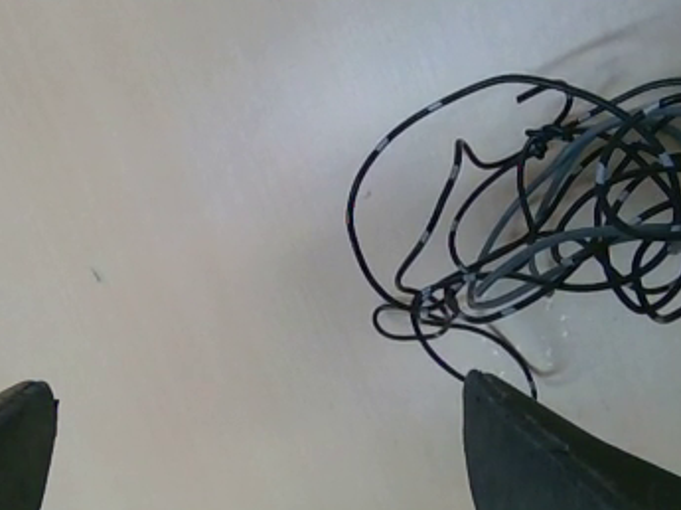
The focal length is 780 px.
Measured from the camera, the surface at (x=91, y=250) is 11.4 in away.
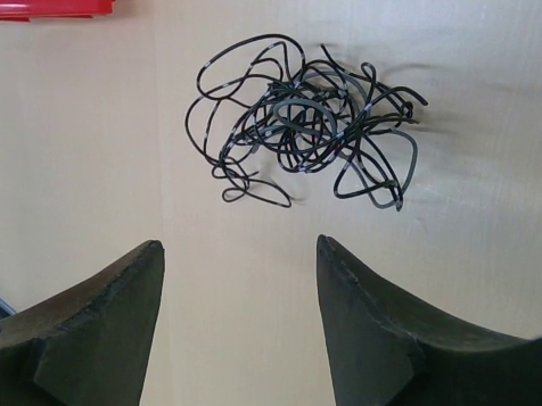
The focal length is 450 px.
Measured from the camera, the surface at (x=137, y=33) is 11.3 in away.
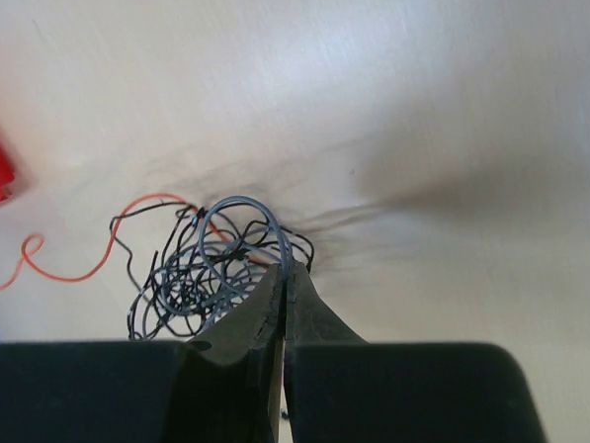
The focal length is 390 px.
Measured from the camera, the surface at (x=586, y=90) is 4.1 in away.
